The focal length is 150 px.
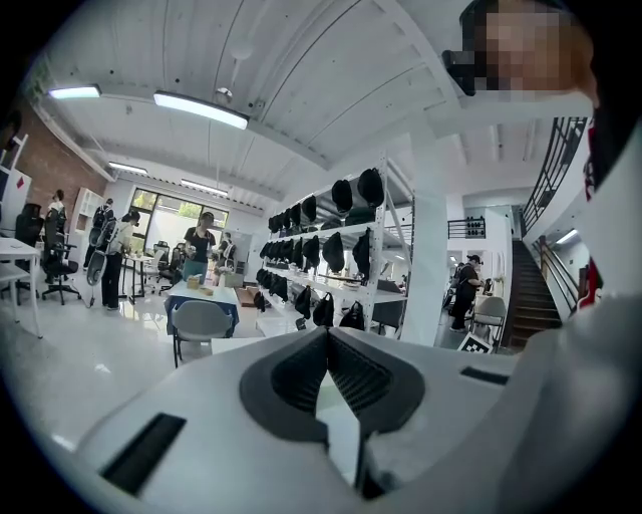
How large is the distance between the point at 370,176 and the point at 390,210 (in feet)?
0.85

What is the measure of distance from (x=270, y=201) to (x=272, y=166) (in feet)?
5.19

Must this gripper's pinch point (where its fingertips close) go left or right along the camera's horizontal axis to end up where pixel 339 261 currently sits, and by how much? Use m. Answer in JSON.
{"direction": "right", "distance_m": 0.097}

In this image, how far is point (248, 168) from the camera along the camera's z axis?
2.67 metres

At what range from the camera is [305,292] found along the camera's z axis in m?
1.15

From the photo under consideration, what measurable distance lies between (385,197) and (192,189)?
5085mm

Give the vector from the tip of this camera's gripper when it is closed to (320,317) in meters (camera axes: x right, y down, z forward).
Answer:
(-0.025, 0.355, 0.808)

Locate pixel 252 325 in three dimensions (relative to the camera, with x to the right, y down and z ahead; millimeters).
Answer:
(-1191, 1216, 2270)

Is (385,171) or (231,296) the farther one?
(231,296)

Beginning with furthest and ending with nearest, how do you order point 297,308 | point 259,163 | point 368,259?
point 259,163, point 297,308, point 368,259

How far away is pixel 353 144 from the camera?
181.5cm

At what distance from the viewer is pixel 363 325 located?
2.406 ft

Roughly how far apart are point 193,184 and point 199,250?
217.1cm

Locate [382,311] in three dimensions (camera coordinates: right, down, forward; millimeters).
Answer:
(560, 550, 1324)

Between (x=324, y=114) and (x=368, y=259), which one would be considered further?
(x=324, y=114)

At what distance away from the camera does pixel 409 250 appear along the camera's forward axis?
3.802 feet

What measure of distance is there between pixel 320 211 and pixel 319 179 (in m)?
1.11

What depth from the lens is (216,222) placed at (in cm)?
390.3

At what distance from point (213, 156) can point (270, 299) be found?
112.96 inches

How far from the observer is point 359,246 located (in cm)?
79.3

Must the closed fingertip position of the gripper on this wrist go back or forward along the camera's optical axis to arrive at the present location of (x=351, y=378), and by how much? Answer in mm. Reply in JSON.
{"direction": "back", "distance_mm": 31}

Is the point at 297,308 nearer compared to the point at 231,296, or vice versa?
the point at 297,308

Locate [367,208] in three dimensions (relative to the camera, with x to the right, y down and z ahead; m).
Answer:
(0.361, -0.369, 1.181)

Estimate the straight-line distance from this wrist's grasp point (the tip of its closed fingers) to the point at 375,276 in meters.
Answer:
0.72

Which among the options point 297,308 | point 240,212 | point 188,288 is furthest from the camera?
point 240,212

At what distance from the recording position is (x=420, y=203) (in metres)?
1.04

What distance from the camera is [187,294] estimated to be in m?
1.12
